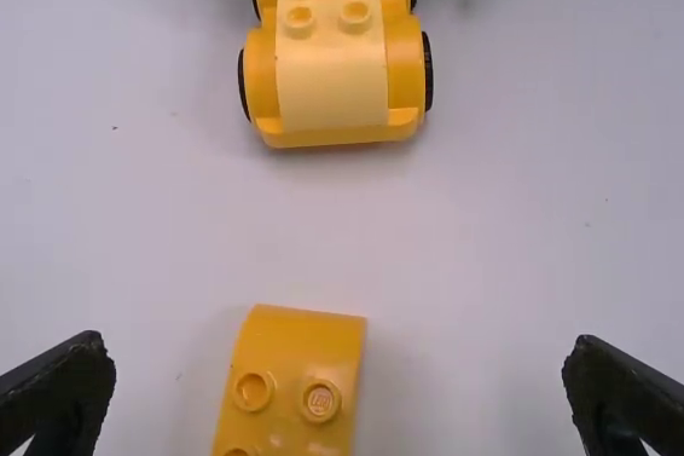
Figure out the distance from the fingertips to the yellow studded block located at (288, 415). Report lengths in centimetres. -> 2.5 centimetres
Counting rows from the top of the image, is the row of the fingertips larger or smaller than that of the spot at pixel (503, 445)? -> smaller
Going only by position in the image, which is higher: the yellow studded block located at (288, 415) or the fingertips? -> the fingertips
